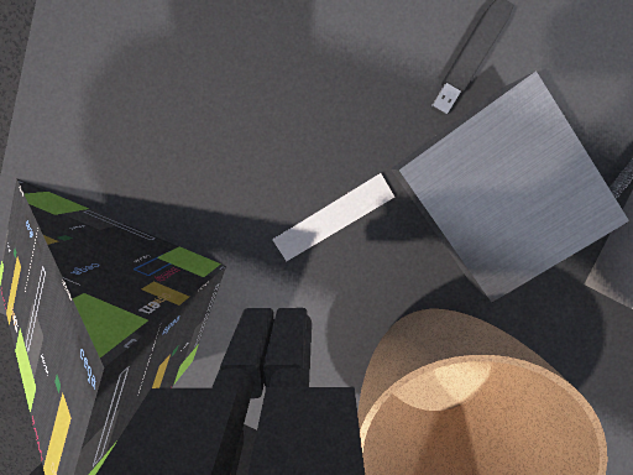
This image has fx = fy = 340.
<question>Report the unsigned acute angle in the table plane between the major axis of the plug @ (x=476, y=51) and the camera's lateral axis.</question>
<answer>61 degrees</answer>
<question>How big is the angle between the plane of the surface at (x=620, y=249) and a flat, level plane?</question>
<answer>90 degrees</answer>
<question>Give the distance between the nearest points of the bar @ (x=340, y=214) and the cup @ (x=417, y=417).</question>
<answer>0.06 m</answer>
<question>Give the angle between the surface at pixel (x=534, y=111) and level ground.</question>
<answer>0 degrees</answer>
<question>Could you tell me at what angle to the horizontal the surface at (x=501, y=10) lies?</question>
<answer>7 degrees</answer>
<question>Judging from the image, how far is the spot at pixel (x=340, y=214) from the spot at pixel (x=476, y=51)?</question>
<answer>0.10 m</answer>
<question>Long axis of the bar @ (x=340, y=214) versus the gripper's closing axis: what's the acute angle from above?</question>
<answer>31 degrees</answer>
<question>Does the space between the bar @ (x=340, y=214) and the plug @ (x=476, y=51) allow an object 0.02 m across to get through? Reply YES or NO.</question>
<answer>YES</answer>
